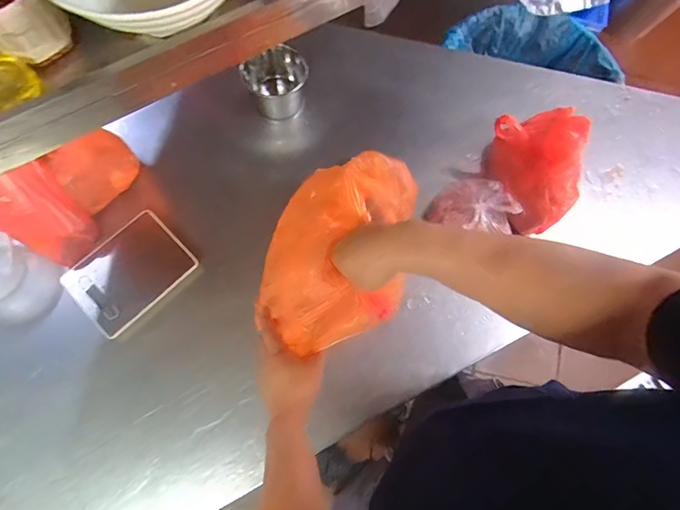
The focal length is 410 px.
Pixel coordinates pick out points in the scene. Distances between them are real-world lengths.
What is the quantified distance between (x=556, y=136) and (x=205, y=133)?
0.635m

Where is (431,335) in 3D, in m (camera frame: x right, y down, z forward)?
(0.154, 0.136, 0.687)

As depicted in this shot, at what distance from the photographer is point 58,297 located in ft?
2.283

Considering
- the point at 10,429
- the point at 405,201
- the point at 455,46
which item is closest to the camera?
the point at 405,201

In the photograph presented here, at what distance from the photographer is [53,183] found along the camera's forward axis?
62.4 cm

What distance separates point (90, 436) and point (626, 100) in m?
1.152

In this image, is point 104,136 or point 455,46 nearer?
point 104,136

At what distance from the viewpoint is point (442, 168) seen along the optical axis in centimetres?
79.1

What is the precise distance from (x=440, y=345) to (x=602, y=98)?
613 millimetres

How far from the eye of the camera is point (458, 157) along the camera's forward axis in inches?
30.52

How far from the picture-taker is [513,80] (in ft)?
2.620

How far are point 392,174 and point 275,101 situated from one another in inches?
15.02

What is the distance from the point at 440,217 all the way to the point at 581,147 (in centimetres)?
24.6

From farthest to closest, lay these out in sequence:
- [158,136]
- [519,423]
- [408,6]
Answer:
[408,6]
[158,136]
[519,423]

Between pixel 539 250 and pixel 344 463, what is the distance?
3.639 feet

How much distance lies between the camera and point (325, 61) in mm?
842

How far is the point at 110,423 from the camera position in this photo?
0.635 metres

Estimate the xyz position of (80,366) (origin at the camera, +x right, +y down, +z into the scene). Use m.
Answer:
(-0.411, 0.178, 0.646)

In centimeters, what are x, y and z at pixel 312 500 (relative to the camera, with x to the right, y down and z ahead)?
(-2.7, 25.0, 41.5)

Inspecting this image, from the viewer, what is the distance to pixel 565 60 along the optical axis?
4.220 feet

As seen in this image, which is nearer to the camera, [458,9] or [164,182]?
[164,182]

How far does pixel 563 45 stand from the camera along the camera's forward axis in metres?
1.249

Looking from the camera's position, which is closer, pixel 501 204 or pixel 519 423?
pixel 519 423
